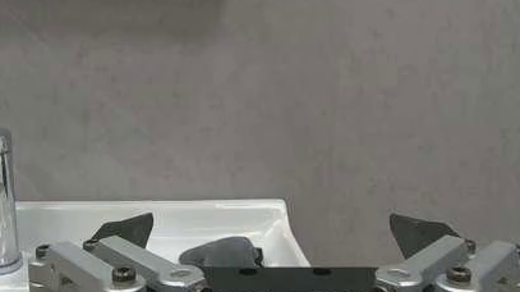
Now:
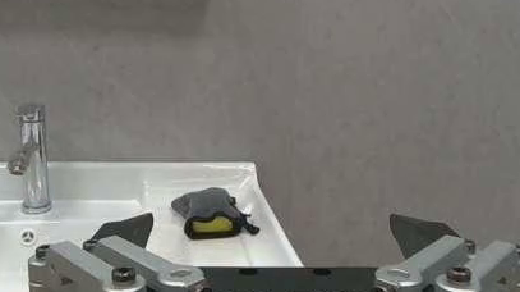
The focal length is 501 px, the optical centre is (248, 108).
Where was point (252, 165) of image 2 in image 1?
[281, 205]
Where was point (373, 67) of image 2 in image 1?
[433, 77]
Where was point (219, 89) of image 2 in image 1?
[239, 106]
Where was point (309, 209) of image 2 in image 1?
[352, 256]
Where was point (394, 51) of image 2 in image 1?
[459, 58]
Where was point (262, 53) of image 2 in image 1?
[295, 60]
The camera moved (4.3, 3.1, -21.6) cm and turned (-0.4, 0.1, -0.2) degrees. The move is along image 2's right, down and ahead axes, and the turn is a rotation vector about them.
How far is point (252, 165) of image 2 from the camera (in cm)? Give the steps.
Match in image 1: (281, 205)
Lens distortion: small
Without the rotation = (281, 205) rotated by (0.4, -0.1, 0.2) degrees = (280, 201)
Parallax in y = 201 - 165 = 36 px
Pixels from centre = 201 - 108 = 93 px
Depth = (focal length · move down - pixels from centre · move ahead) / parallax = (501 · 3.1 - 93 · (-21.6)) / 36 = (1553.1 - (-2008.8)) / 36 = 3561.9 / 36 = 98.9 cm
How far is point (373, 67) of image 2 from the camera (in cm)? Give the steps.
Match in image 1: (433, 77)
Lens distortion: small
Without the rotation = (433, 77) rotated by (0.4, -0.1, 0.2) degrees = (432, 74)
Parallax in x = 432 - 373 = 59 px
Pixels from centre = 432 - 248 = 184 px
Depth = (focal length · move right - pixels from centre · move ahead) / parallax = (501 · 4.3 - 184 · (-21.6)) / 59 = (2154.3 - (-3974.4)) / 59 = 6128.7 / 59 = 103.9 cm
